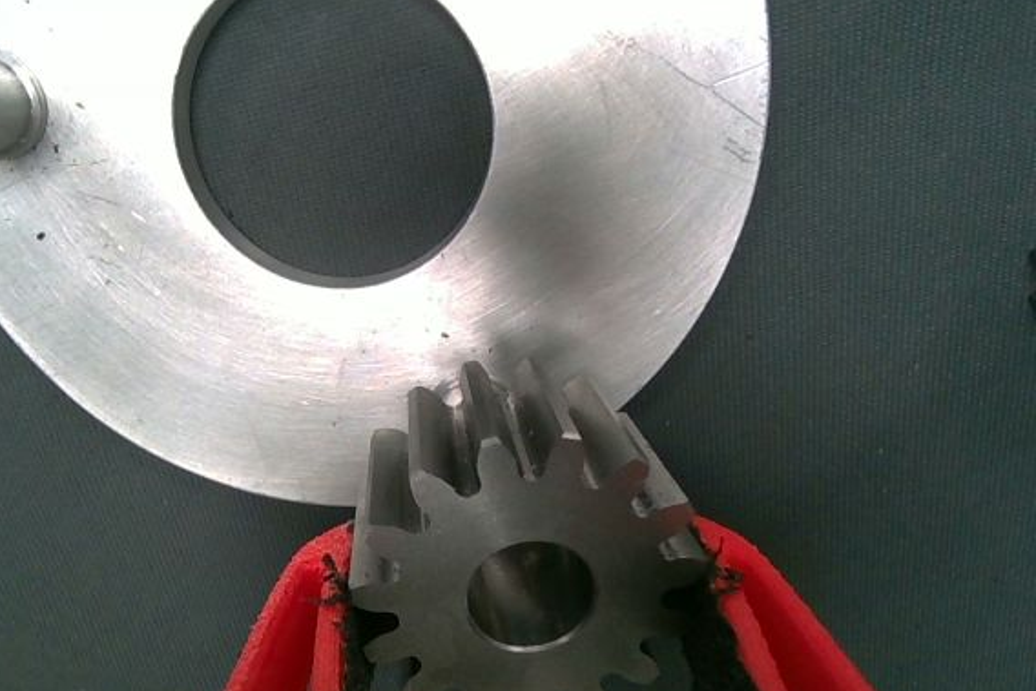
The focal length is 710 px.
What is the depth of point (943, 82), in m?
0.116
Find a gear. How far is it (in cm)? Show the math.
Position in the image: (522, 538)
Edges: (358, 513), (685, 583)
Size in the image = sqrt((685 - 358)**2 + (583 - 513)**2) = 334 px
Real size ~ 3.8 cm
Distance = focal length * real size / size in the image = 710 * 3.8 / 334 = 8.1 cm
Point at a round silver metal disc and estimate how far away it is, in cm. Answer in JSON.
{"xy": [617, 33], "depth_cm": 10.6}
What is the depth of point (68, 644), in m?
0.155
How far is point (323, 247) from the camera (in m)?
0.124
